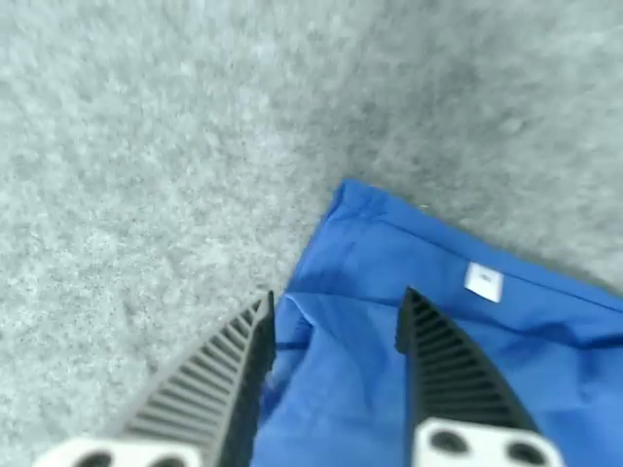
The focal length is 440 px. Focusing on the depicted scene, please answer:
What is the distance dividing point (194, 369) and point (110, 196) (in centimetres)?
12.8

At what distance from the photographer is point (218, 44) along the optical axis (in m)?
0.189

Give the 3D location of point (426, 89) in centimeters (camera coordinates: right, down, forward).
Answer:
(5.2, -6.4, 19.4)

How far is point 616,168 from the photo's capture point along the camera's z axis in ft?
0.660

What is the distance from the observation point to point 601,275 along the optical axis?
0.681 ft

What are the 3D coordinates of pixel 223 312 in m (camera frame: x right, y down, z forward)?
(-0.040, 0.036, 0.205)

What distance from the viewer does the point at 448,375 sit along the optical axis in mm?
95

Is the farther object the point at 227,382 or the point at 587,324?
the point at 587,324

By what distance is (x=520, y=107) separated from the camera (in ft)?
0.644

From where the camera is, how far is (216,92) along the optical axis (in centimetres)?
19.2

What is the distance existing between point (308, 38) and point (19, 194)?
5.69 inches

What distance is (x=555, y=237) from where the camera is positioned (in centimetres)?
20.5

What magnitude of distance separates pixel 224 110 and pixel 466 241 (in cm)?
12.3

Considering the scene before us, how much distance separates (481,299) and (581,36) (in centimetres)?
12.3

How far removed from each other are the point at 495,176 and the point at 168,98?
0.150 m

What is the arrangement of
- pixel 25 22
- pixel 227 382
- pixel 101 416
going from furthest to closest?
pixel 101 416 → pixel 25 22 → pixel 227 382

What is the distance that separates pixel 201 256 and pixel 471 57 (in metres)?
0.149

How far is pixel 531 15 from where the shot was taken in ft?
0.626

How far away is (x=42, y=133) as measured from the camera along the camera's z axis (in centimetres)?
19.3

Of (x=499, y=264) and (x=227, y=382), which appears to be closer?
(x=227, y=382)

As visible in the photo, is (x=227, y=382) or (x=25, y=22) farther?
(x=25, y=22)

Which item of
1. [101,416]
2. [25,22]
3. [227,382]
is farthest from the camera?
[101,416]

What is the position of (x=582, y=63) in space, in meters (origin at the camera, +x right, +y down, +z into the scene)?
(0.120, -0.076, 0.194)
